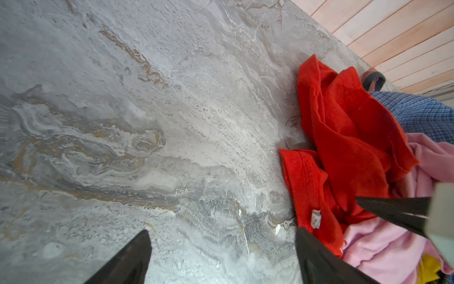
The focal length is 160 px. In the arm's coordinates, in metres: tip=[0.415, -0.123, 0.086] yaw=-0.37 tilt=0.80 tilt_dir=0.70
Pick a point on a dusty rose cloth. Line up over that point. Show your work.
Dusty rose cloth: at (383, 250)
Going straight down, the gripper lands at: (188, 216)
Error right in the image ≈ 0.240 m
Error up in the image ≈ -0.050 m
Image right, in the arm's axes = (cos(yaw), sin(yaw)) = (cos(-0.37), sin(-0.37)) = (0.932, -0.362)
Image up, in the arm's axes = (-sin(yaw), cos(yaw)) = (0.362, 0.932)
Move = error right · image right + error up · image up = 0.240 · (0.932, -0.362) + (-0.050) · (0.362, 0.932) = (0.206, -0.133) m
New position = tip + move = (0.415, -0.123) + (0.206, -0.133) = (0.621, -0.256) m
Distance to move = √(0.206² + (-0.133)²) = 0.245 m
Already lined up (within 0.02 m)? 0.245 ≥ 0.02, so no
